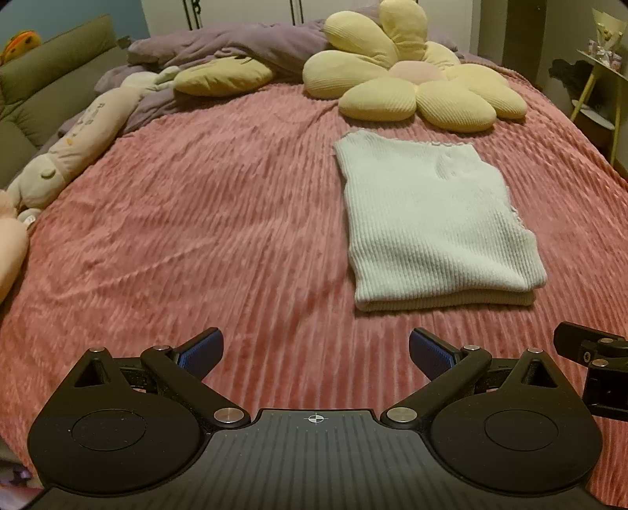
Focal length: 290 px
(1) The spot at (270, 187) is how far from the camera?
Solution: approx. 16.8 inches
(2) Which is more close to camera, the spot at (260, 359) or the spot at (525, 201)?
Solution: the spot at (260, 359)
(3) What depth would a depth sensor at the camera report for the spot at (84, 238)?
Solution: approx. 16.5 inches
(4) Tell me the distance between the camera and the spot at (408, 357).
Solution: approx. 9.4 inches
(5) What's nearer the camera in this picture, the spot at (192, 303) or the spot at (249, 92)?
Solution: the spot at (192, 303)
